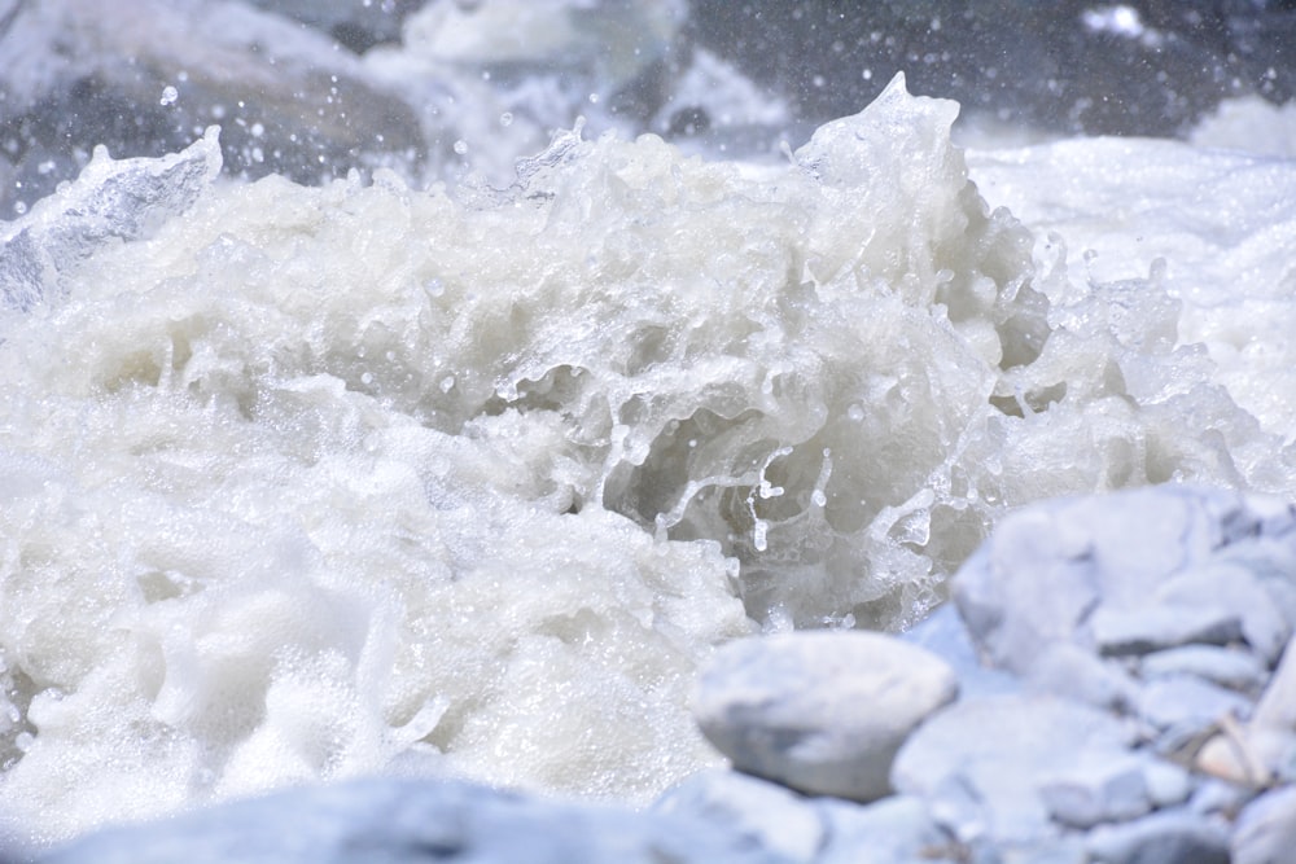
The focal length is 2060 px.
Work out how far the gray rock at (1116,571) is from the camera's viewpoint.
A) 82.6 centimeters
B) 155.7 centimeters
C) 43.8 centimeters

B) 155.7 centimeters

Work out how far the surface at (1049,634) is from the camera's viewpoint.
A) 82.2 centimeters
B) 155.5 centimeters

B) 155.5 centimeters

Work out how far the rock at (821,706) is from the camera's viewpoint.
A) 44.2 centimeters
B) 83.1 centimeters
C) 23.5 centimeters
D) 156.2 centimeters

D) 156.2 centimeters

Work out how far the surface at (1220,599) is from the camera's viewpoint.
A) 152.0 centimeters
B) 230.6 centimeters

A) 152.0 centimeters

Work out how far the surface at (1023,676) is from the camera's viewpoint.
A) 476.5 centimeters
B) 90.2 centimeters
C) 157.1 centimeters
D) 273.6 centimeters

C) 157.1 centimeters

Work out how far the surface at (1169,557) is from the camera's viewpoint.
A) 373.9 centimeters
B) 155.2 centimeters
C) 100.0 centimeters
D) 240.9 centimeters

B) 155.2 centimeters

